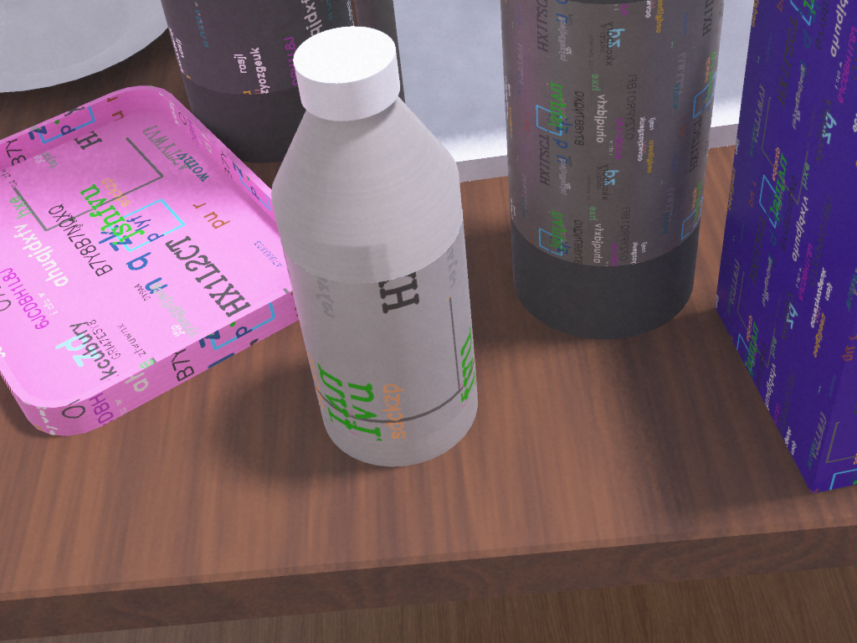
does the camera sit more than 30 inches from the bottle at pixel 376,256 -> Nope.
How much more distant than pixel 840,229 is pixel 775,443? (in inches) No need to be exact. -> 3 inches.
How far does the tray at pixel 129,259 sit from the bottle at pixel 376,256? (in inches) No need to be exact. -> 8 inches.
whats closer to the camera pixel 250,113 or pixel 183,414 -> Pixel 183,414.
